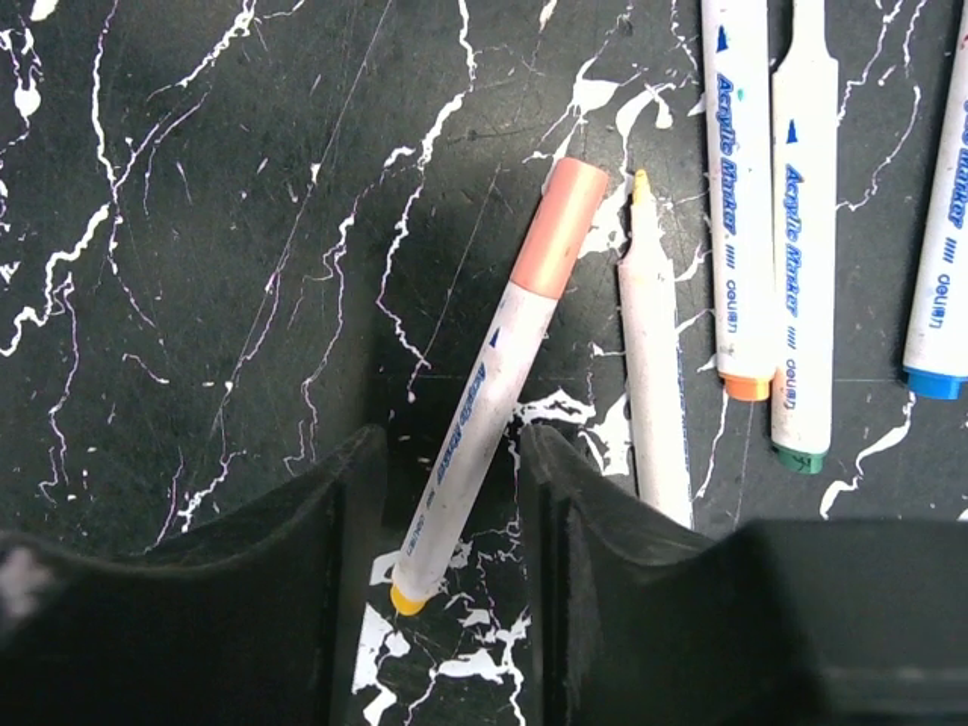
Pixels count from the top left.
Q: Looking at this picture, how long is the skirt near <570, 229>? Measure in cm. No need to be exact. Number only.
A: not found
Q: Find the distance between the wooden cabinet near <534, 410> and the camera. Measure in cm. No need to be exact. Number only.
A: can't see any wooden cabinet
Q: Locate a capped pen and estimate the distance from the camera (cm).
A: <487, 401>, 14 centimeters
